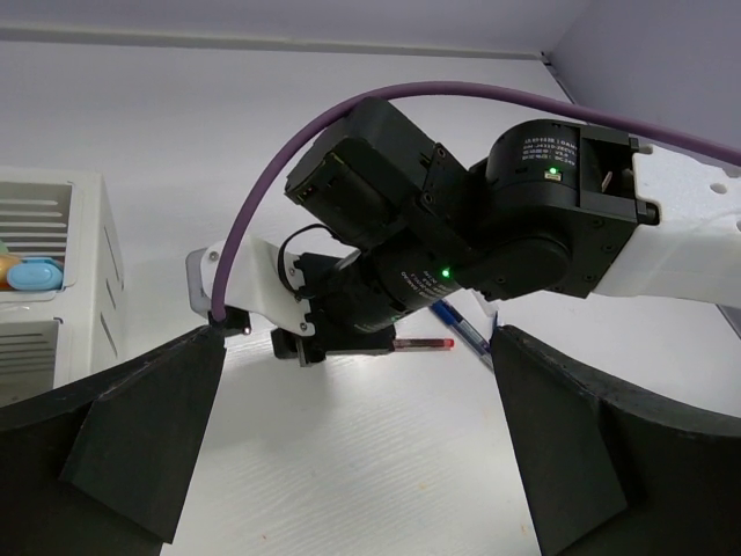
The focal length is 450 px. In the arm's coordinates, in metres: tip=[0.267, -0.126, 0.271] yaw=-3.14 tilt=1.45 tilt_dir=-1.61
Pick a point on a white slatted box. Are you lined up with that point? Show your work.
White slatted box: pixel (60, 336)
Spot straight below the gripper: (255, 469)
Offset right in the image ≈ -0.124 m
Offset up in the image ≈ 0.039 m
Image right, in the arm's axes = (cos(yaw), sin(yaw)) = (cos(-3.14), sin(-3.14)) = (-1.000, -0.002)
Image up, in the arm's axes = (-sin(yaw), cos(yaw)) = (0.002, -1.000)
Move = offset right * image right + offset up * image up = -0.124 * (-1.000, -0.002) + 0.039 * (0.002, -1.000) = (0.124, -0.039) m
Target = tip + move = (0.267, -0.126) + (0.124, -0.039) = (0.391, -0.165) m
Distance to move = sqrt(0.124^2 + (-0.039)^2) = 0.130 m
Lined up (within 0.02 m)? 0.130 >= 0.02, so no
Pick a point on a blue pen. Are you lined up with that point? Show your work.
Blue pen: pixel (446, 315)
Spot straight below the gripper: (255, 469)
Offset right in the image ≈ 0.180 m
Offset up in the image ≈ 0.166 m
Image right, in the arm's axes = (cos(yaw), sin(yaw)) = (cos(-3.14), sin(-3.14)) = (-1.000, -0.002)
Image up, in the arm's axes = (-sin(yaw), cos(yaw)) = (0.002, -1.000)
Move = offset right * image right + offset up * image up = 0.180 * (-1.000, -0.002) + 0.166 * (0.002, -1.000) = (-0.180, -0.166) m
Target = tip + move = (0.267, -0.126) + (-0.180, -0.166) = (0.087, -0.292) m
Distance to move = sqrt((-0.180)^2 + (-0.166)^2) = 0.245 m
Lined up (within 0.02 m)? 0.245 >= 0.02, so no
